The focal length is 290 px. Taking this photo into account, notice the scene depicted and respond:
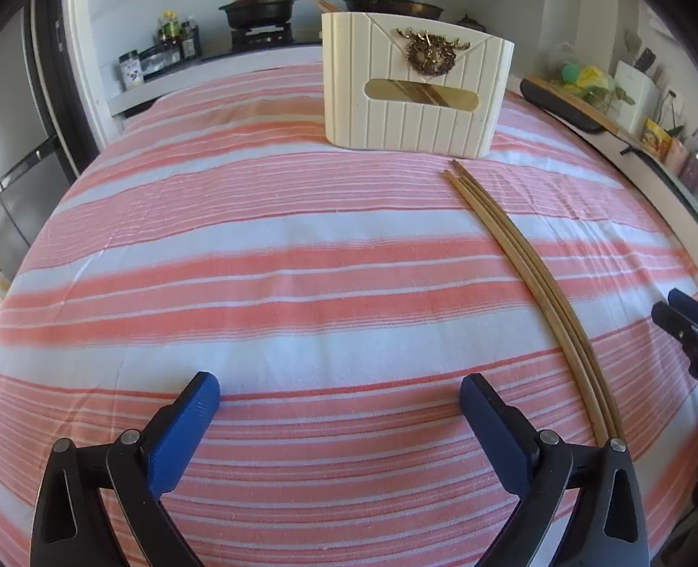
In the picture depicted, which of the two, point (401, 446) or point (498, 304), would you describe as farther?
point (498, 304)

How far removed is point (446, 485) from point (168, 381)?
0.404 ft

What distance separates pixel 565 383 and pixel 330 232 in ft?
0.503

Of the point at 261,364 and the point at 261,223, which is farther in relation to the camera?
the point at 261,223

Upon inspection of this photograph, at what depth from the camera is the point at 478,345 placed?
0.396 feet

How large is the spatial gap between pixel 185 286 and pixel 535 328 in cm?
18.7

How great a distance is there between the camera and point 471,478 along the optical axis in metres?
0.084

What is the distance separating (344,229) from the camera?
0.164m

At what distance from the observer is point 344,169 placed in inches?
8.07

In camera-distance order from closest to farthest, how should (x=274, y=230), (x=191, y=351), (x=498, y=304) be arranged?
1. (x=191, y=351)
2. (x=498, y=304)
3. (x=274, y=230)

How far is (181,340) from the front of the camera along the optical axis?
0.117 meters

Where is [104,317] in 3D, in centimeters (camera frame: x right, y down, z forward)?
(-14.0, 1.8, 12.0)

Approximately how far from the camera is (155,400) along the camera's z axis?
97 millimetres

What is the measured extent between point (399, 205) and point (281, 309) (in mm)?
103

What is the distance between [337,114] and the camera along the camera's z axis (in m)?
0.209

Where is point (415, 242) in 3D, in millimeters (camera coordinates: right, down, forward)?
(38, -24, 160)

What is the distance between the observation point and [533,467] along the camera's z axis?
52 millimetres

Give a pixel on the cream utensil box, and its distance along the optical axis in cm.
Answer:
(414,117), 20.6 cm
